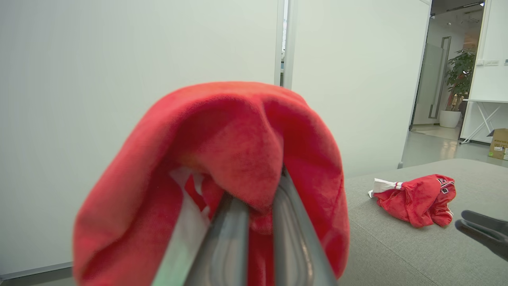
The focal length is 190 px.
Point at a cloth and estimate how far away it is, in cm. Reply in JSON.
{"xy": [415, 200], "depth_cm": 46.5}
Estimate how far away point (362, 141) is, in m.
1.124
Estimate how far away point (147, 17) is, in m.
0.585
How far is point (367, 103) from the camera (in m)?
1.067
